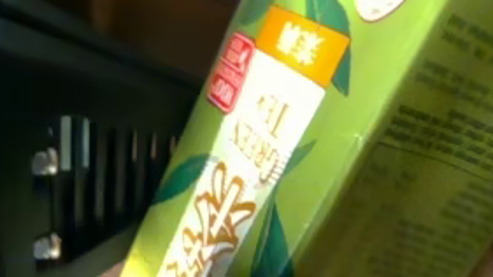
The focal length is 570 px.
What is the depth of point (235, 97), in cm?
11.2
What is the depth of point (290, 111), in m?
0.097
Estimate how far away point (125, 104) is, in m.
0.120
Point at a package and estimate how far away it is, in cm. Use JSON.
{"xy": [455, 0], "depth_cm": 7.5}
